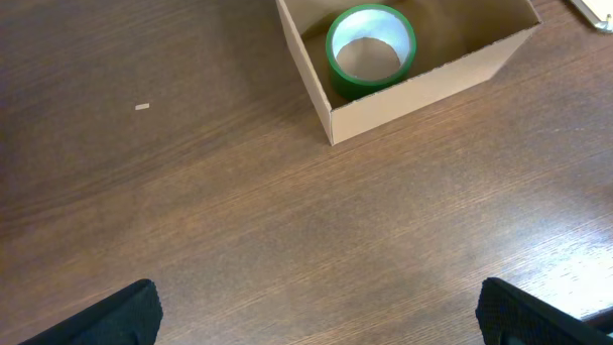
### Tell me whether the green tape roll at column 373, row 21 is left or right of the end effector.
Right

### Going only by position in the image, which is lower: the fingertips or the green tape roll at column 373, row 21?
The fingertips

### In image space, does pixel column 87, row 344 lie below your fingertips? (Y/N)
Y

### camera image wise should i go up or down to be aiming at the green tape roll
Up

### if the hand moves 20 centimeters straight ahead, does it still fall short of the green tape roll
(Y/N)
Y

